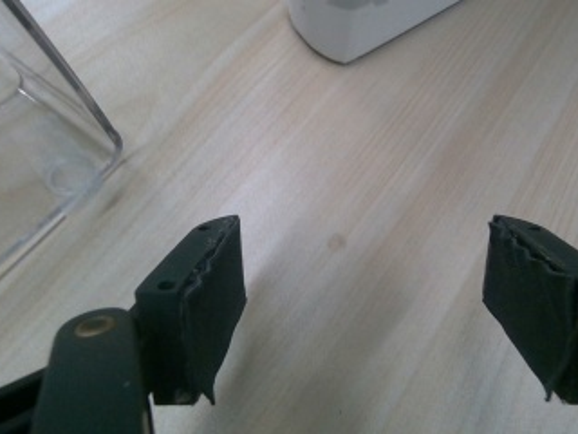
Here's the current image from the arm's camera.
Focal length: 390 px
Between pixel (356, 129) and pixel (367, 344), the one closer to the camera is pixel (367, 344).
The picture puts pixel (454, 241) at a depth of 13.3 centimeters.
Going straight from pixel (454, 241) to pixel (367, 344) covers 4.7 centimeters.
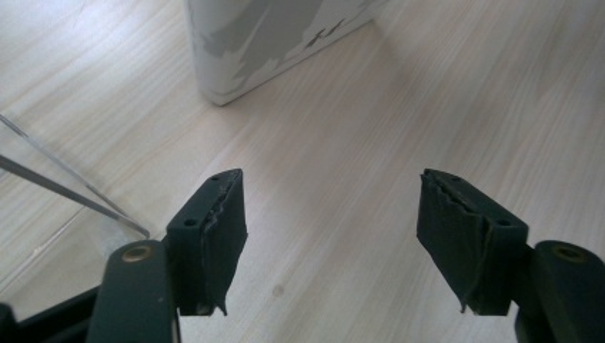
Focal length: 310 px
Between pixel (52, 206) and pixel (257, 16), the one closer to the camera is pixel (257, 16).
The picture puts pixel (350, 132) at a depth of 21.3 centimeters.
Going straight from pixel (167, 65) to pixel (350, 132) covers 14.2 centimeters.
